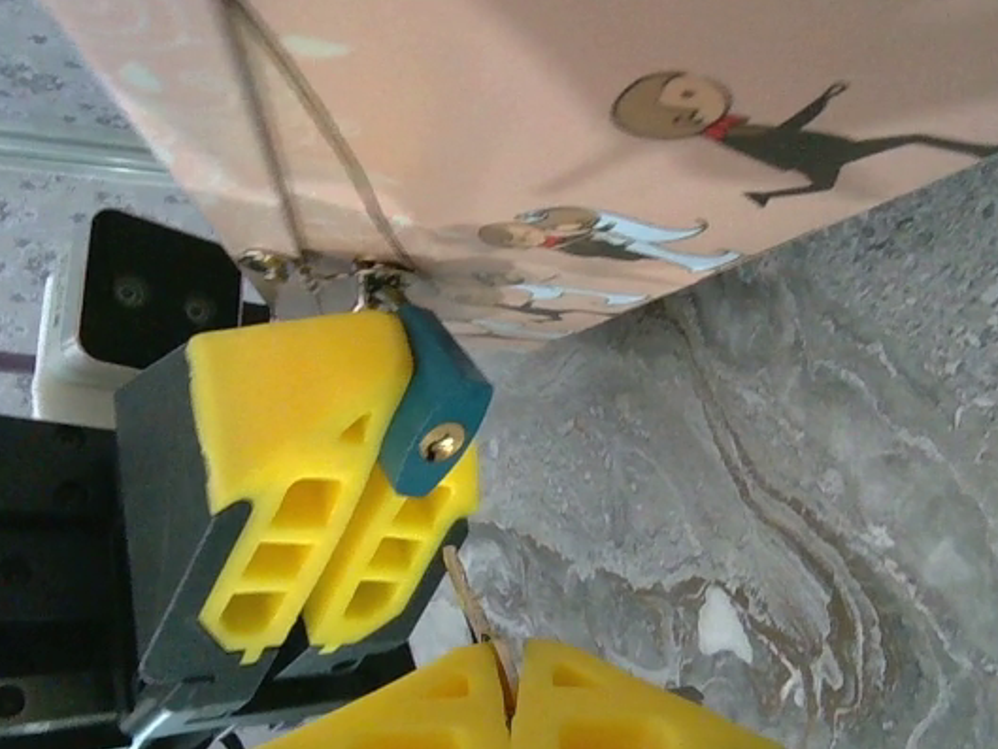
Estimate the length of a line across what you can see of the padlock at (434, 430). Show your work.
Physical span ≈ 2.8 cm
Edges: (427, 493), (447, 332)
Span in the image = √((447 − 427)² + (493 − 332)²) = 162 px
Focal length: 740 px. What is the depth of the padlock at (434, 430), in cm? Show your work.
Distance = focal length × physical span ÷ span in the image = 740 × 2.8 ÷ 162 = 12.8 cm
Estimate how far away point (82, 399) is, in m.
0.182
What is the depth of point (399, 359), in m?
0.121
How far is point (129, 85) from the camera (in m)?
0.068
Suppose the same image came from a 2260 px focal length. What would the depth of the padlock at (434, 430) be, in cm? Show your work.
Distance = focal length × physical span ÷ span in the image = 2260 × 2.8 ÷ 162 = 39.1 cm
